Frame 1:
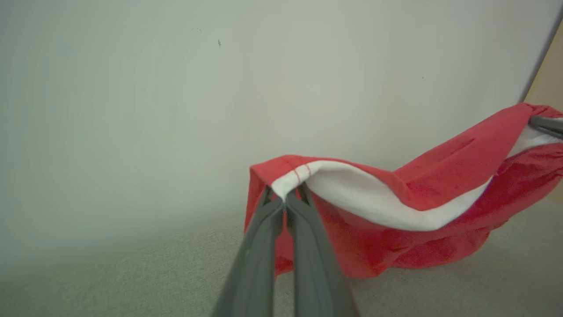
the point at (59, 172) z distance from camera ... 11.3 in
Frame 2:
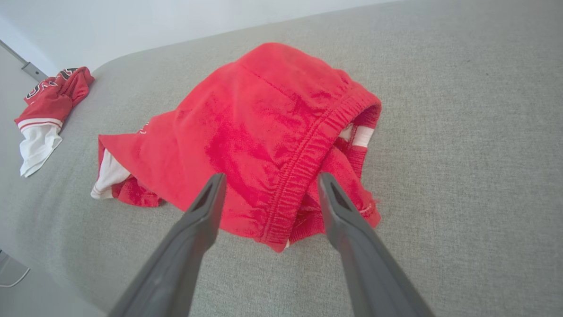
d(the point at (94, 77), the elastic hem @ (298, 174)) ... 24.0 in
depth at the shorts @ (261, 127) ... 5.9 in
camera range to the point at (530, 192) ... 5.8 in
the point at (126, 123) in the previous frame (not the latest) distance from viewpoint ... 12.2 in
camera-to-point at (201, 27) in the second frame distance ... 24.8 in
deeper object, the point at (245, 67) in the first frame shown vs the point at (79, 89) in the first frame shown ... The point at (245, 67) in the first frame shown
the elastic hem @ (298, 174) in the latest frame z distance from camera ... 5.6 in
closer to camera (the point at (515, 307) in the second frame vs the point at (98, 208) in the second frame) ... The point at (515, 307) in the second frame
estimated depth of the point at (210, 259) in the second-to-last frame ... 8.9 in
